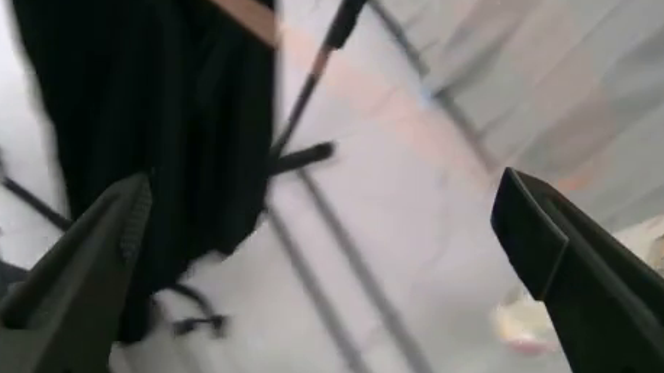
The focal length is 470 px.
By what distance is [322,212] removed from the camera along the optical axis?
1.276 m

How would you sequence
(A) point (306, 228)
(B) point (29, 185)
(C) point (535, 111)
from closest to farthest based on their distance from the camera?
(B) point (29, 185) → (A) point (306, 228) → (C) point (535, 111)

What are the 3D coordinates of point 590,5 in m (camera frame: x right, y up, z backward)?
(0.664, 0.467, -1.275)

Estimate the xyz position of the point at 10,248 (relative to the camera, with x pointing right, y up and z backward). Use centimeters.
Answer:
(-68.6, -13.3, -93.4)

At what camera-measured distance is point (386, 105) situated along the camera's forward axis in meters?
1.579

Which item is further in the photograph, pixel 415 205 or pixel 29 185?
pixel 415 205

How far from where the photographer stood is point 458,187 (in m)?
1.504

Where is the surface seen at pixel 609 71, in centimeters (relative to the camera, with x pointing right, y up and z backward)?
(70.0, 28.9, -125.4)

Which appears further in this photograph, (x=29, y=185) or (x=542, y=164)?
(x=542, y=164)

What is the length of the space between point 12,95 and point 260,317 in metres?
0.829

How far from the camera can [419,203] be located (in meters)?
1.416

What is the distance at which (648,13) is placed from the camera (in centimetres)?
116.8

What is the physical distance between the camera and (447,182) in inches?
58.99

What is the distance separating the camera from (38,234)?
38.13 inches

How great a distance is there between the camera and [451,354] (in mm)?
1203

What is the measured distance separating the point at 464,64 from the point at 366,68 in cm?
31.8

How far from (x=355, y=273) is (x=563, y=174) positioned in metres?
0.697

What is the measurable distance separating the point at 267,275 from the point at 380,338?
31.7cm

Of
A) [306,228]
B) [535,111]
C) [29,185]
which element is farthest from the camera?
[535,111]

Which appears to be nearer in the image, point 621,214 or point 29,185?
point 29,185

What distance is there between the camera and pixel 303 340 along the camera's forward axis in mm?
1083

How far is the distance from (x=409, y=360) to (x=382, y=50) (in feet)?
3.497

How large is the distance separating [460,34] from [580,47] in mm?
352
